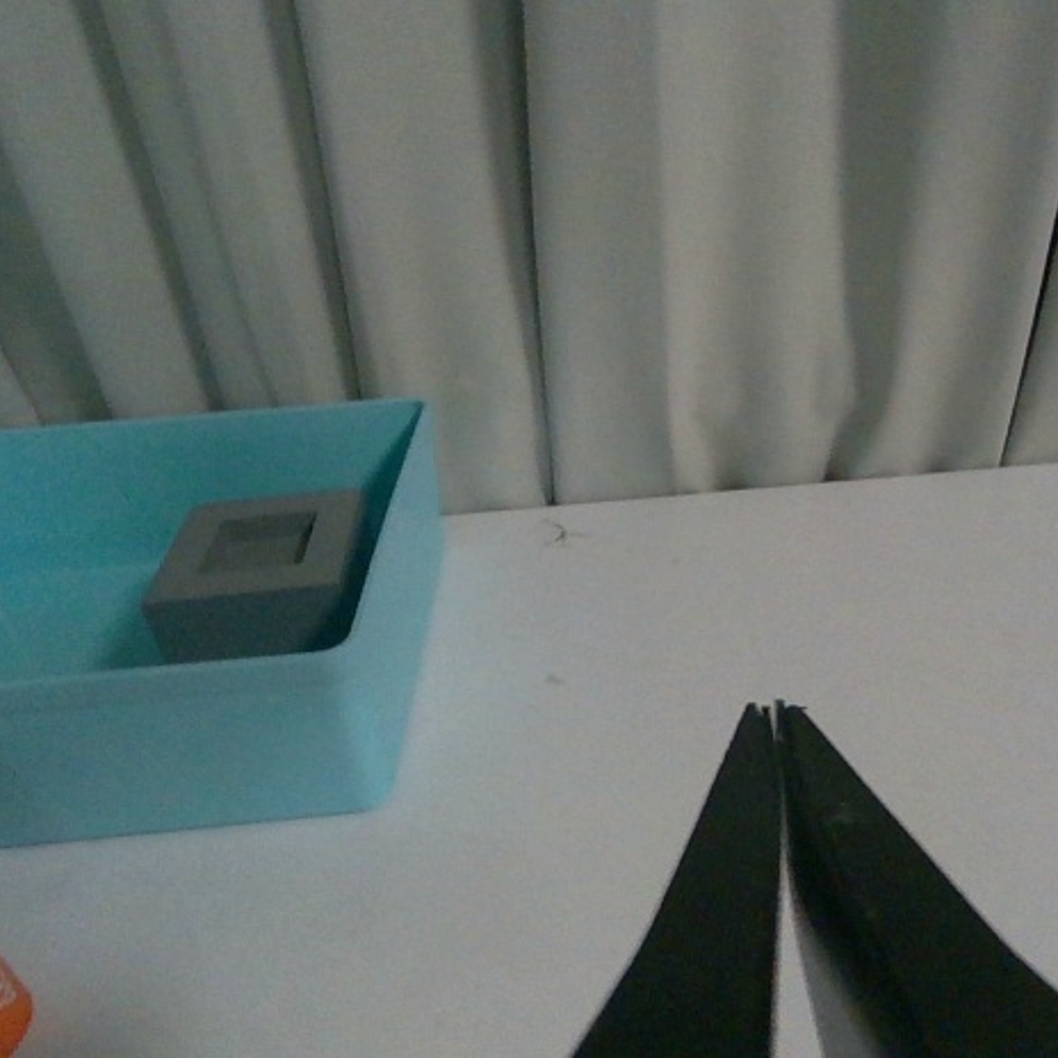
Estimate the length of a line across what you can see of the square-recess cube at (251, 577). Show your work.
Real size: about 9.4 cm
Edges: (152, 586), (352, 568)
Size in the image = sqrt((352 - 152)^2 + (586 - 568)^2) = 201 px
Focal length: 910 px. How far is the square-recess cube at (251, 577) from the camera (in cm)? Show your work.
Depth = focal length * real size / size in the image = 910 * 9.4 / 201 = 42.6 cm
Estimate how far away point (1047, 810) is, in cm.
41.4
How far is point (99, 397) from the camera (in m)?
0.571
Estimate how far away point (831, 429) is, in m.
0.650
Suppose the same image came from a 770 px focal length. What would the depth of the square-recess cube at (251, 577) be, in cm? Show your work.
Depth = focal length * real size / size in the image = 770 * 9.4 / 201 = 36.0 cm
